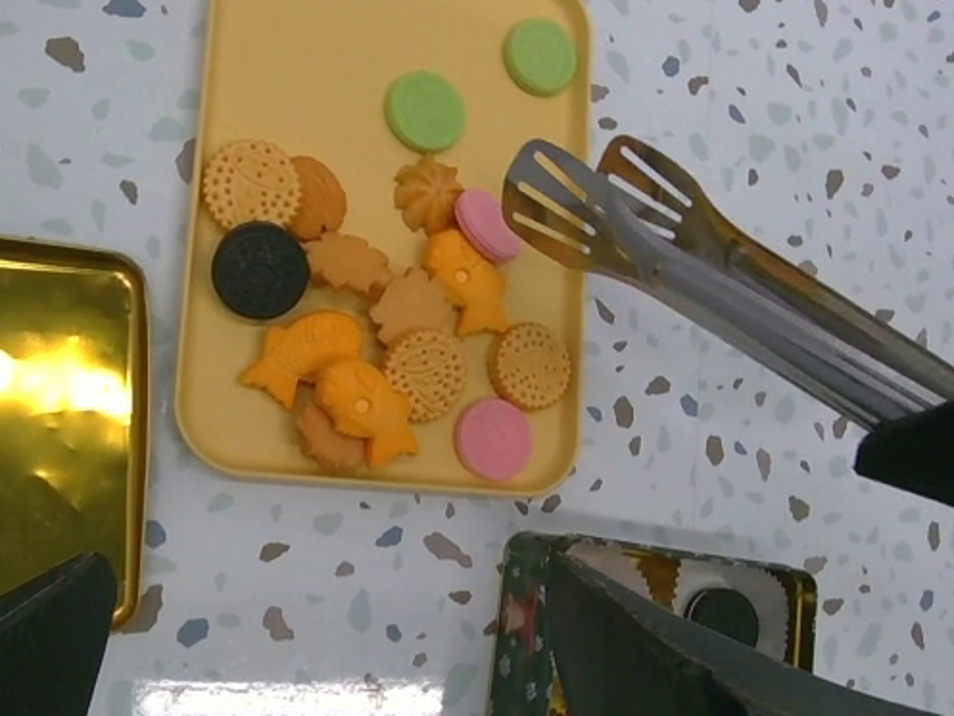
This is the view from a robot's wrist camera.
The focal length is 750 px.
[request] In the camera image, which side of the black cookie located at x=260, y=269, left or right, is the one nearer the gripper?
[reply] right
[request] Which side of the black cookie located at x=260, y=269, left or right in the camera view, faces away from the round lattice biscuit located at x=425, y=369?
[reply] left
